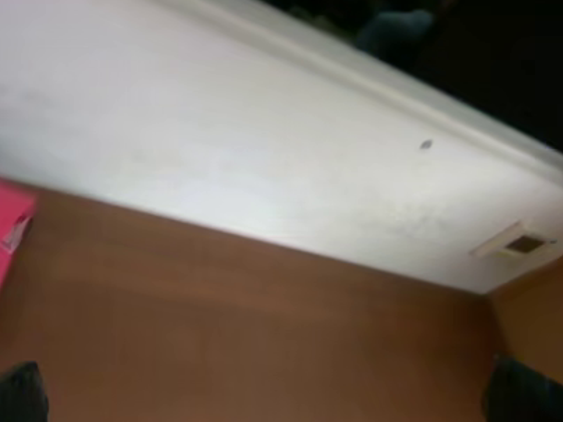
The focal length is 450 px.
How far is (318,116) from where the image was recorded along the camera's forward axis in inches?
24.78

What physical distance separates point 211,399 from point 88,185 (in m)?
0.376

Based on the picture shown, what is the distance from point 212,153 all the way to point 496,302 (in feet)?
2.833

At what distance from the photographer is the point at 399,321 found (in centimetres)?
95.0

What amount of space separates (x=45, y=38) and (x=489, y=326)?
43.03 inches

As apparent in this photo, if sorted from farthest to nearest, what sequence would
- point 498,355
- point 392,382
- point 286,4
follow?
point 498,355, point 392,382, point 286,4

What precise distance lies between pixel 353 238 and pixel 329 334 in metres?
0.191

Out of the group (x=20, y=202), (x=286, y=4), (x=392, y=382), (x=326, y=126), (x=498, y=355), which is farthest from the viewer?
(x=498, y=355)

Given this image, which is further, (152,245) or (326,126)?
(152,245)

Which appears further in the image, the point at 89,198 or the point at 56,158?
the point at 89,198

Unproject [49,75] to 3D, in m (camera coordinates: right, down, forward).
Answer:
(-0.280, -0.163, 0.539)

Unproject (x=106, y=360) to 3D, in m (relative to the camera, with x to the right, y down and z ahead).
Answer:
(-0.236, 0.201, 0.595)

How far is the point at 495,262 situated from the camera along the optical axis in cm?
101.8

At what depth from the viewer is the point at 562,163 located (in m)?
0.819

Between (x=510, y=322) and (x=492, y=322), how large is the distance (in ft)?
0.133

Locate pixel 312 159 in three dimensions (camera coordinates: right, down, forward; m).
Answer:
(0.047, -0.078, 0.697)

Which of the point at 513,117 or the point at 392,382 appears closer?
the point at 513,117

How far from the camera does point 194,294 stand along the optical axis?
726 millimetres

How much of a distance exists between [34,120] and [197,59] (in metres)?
0.242

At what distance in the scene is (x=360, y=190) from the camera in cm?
76.8

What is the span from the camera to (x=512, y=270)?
1056 mm

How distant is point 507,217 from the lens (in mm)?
874

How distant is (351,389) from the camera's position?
2.564 ft
